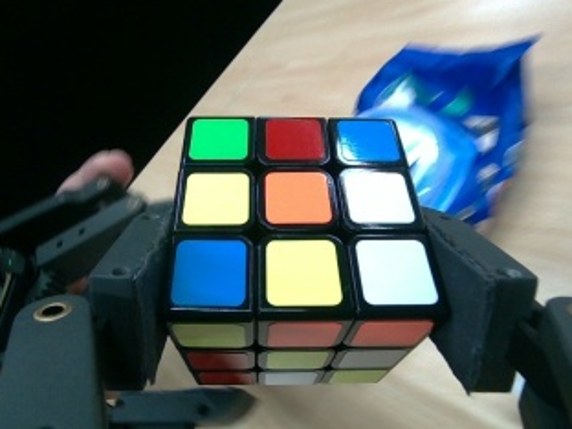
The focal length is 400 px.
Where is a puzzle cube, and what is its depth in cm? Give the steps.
Pixel: (305, 299)
Edges: (173, 250), (429, 250)
Size in pixels = 429 - 173 = 256 px
Physical size ≈ 5.4 cm
Distance = focal length * physical size / size in pixels = 400 * 5.4 / 256 = 8.4 cm
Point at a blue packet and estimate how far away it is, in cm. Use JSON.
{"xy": [450, 94], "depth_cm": 26.8}
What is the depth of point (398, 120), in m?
0.256
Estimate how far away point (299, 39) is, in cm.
48.3
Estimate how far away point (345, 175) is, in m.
0.096
